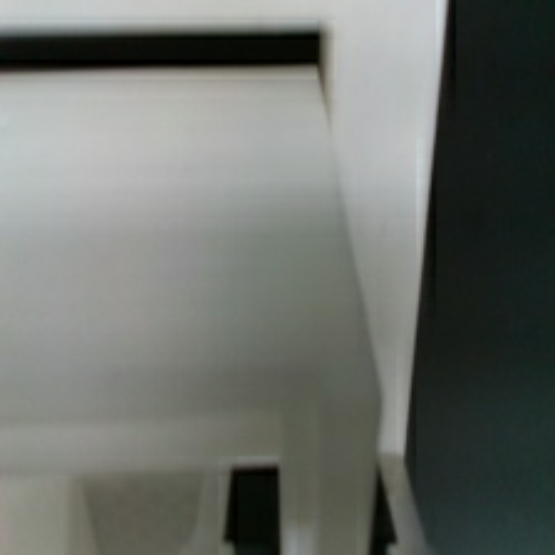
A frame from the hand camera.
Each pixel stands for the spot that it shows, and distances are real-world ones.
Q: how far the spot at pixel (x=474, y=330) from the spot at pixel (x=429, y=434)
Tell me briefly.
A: Best guess: 25 mm.
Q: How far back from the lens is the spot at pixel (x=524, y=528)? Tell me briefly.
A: The depth is 146 mm.
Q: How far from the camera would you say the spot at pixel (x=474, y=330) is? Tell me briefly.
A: Estimated at 126 mm.
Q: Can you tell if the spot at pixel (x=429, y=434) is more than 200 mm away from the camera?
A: No.
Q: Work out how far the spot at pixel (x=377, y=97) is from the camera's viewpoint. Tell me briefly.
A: 106 mm from the camera.
